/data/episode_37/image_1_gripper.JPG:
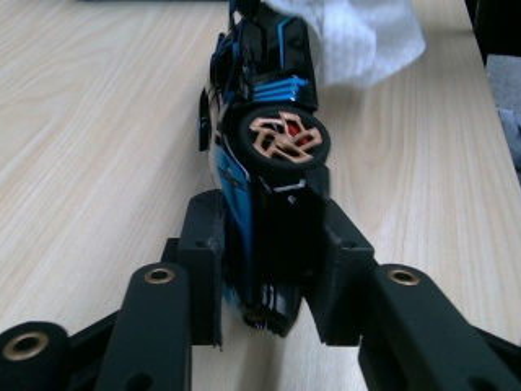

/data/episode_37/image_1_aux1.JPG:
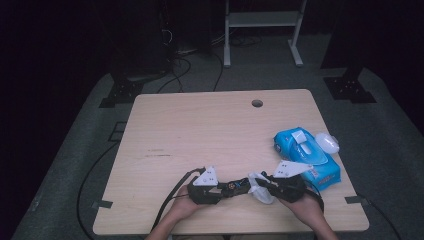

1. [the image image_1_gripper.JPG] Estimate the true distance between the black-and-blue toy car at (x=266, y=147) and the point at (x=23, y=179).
Close to 0.128 meters.
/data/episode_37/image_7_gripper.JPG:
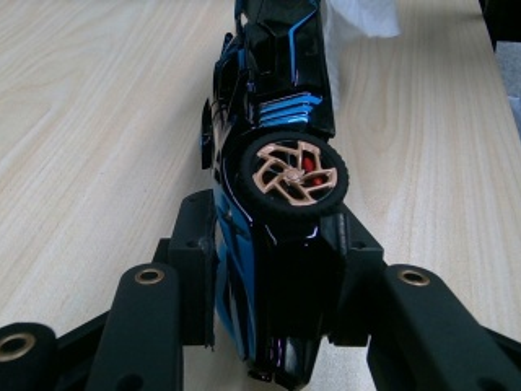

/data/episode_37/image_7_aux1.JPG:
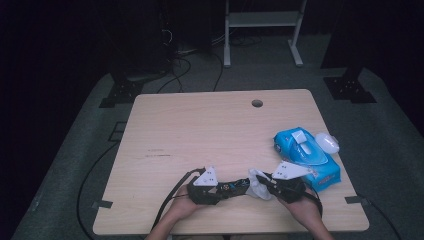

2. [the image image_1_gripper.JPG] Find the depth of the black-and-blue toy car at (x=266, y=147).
The black-and-blue toy car at (x=266, y=147) sits about 0.071 meters away.
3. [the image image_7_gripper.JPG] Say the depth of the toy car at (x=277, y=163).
The depth is 0.063 meters.
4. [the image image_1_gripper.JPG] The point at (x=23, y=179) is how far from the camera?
About 0.145 meters from the camera.
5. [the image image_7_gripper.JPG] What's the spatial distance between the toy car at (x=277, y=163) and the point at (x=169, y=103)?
0.131 meters
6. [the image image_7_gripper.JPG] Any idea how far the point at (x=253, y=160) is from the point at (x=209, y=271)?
Best guess: 0.025 meters.
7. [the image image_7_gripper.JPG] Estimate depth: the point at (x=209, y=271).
It's 0.072 meters away.
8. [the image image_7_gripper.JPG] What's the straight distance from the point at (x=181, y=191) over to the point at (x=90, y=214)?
That's roughly 0.037 meters.
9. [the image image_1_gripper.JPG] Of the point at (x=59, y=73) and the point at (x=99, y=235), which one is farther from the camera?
The point at (x=59, y=73), by depth.
